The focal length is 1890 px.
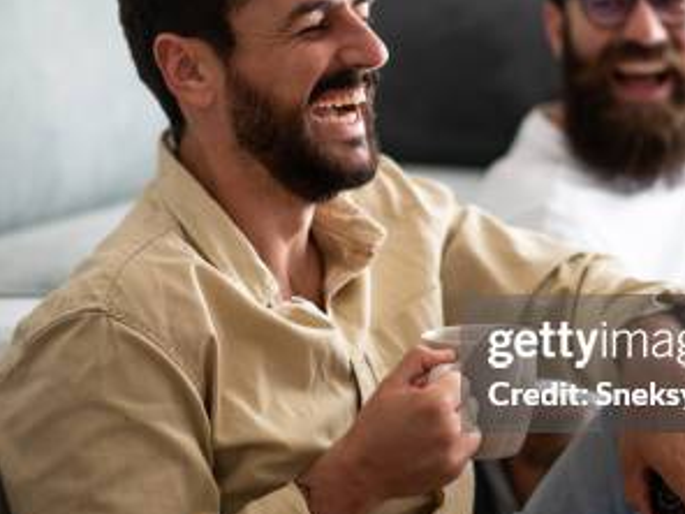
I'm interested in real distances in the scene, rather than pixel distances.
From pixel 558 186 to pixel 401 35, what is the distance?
65 centimetres

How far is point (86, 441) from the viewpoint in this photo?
4.95 feet

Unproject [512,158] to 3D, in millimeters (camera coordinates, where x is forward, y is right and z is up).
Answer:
(2499, 225, 130)

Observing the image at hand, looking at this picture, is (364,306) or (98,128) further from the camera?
(98,128)

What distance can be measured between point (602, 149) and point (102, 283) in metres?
1.07

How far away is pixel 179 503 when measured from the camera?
4.93 feet

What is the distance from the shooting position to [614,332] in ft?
5.91

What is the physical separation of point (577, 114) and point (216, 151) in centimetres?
89

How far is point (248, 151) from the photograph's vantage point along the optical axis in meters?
1.70

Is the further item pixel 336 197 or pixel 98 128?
pixel 98 128

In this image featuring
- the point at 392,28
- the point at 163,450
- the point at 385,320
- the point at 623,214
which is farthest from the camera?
the point at 392,28

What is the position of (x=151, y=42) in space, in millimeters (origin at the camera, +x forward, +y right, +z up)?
(1737, -176, 197)

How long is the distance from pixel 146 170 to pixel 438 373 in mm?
1309

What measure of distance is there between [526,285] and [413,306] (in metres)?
0.15

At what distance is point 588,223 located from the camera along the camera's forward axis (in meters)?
2.31

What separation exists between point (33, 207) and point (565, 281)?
934 mm

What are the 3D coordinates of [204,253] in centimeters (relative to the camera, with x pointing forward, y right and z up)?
(165, -12, 0)

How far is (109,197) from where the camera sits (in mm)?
2722

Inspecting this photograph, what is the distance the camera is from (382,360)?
1.75 m

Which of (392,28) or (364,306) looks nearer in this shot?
(364,306)

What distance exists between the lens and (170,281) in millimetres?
1580

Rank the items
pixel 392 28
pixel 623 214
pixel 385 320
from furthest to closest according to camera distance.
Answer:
1. pixel 392 28
2. pixel 623 214
3. pixel 385 320

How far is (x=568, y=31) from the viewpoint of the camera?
2.57 meters
